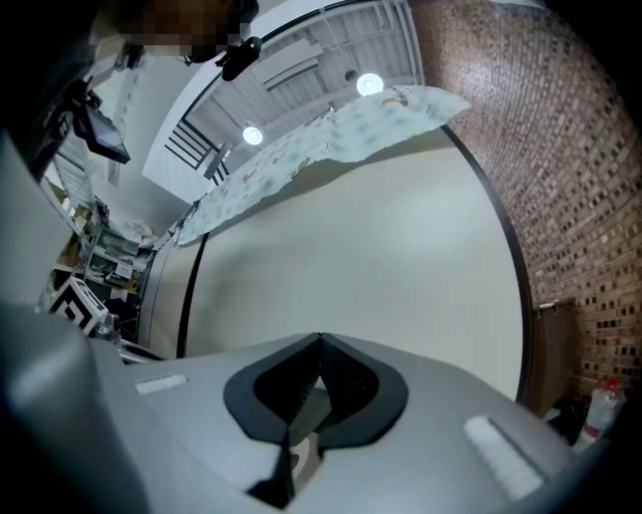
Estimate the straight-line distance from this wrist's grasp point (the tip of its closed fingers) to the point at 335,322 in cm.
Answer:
10.1

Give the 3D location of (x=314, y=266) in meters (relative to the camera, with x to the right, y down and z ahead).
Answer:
(-0.013, 0.016, 0.246)

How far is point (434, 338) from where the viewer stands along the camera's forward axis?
0.13m

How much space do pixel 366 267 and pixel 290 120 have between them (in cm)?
433.9

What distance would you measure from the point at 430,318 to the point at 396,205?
16.2 centimetres

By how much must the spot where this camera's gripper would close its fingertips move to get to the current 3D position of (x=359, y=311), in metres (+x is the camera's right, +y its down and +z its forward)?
(0.055, 0.019, 0.080)

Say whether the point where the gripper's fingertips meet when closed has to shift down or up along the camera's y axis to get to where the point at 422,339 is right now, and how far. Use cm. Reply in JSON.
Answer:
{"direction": "down", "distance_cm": 4.1}

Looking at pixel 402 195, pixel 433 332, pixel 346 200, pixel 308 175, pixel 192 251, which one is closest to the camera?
pixel 433 332

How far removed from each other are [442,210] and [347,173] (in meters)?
0.19

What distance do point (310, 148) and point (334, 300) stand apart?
339 mm

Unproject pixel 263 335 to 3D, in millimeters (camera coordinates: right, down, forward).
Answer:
(-109, 146, 250)

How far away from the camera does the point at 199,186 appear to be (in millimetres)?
1964

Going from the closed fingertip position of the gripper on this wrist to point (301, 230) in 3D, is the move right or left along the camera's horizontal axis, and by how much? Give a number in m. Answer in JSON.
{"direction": "left", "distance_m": 0.034}

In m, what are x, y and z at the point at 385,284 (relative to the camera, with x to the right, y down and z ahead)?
(0.080, 0.036, 0.182)

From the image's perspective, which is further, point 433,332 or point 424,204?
point 424,204

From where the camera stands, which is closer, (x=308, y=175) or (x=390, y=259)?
(x=390, y=259)

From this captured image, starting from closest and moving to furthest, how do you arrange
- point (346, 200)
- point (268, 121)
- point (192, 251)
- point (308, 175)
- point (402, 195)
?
1. point (402, 195)
2. point (346, 200)
3. point (308, 175)
4. point (192, 251)
5. point (268, 121)

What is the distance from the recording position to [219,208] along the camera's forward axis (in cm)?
56.3

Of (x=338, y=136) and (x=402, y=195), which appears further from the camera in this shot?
(x=338, y=136)

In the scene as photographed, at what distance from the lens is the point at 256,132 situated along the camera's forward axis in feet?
9.78

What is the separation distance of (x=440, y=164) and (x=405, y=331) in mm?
263

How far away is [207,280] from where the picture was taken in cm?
44.4

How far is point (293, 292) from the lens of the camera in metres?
0.25

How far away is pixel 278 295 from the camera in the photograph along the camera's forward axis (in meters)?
0.26

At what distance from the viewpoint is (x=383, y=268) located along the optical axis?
0.19 meters

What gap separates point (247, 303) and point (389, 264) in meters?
0.29

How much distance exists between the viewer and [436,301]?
145 mm
